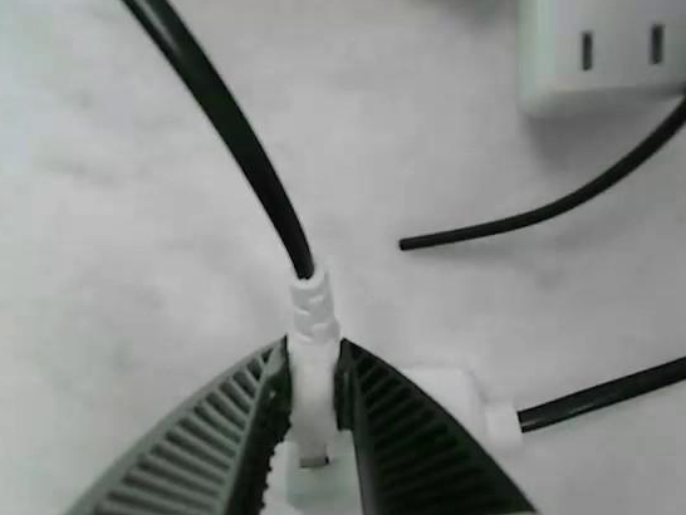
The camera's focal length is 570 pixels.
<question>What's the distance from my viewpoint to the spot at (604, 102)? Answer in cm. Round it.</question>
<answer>Around 12 cm.</answer>
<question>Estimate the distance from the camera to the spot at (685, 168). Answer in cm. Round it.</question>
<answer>Estimated at 13 cm.</answer>
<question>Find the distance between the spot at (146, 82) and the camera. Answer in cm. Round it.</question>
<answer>Estimated at 14 cm.</answer>
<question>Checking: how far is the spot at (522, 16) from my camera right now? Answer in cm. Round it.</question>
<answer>Close to 12 cm.</answer>
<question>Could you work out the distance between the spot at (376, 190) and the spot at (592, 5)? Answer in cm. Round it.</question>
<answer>Somewhere around 6 cm.</answer>
